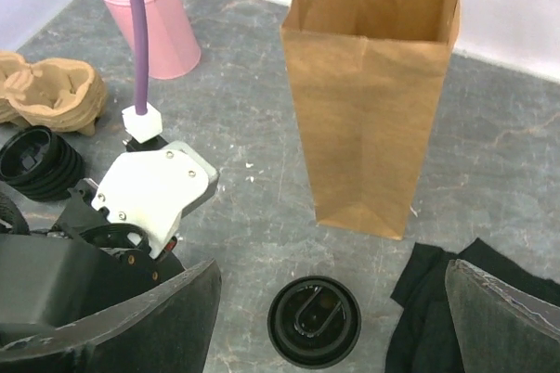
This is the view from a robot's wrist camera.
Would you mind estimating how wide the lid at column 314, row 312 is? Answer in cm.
8.7

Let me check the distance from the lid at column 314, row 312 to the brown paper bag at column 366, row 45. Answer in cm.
23.2

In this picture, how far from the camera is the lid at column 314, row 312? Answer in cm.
37.4

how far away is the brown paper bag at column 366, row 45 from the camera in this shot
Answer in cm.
27.1

